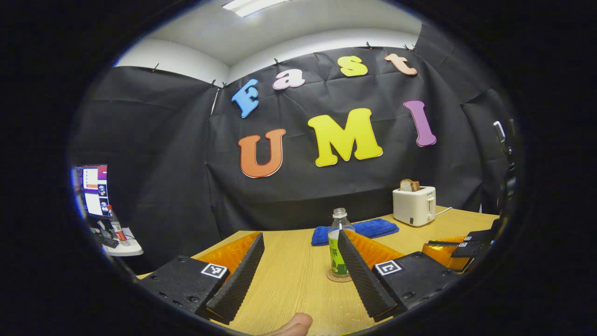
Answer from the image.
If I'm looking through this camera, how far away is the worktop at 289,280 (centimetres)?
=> Around 27.0 centimetres.
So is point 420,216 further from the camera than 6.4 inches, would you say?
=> Yep.
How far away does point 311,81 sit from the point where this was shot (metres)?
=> Close to 0.773 metres.
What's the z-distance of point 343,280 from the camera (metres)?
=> Close to 0.232 metres.
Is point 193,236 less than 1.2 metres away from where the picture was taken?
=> Yep.
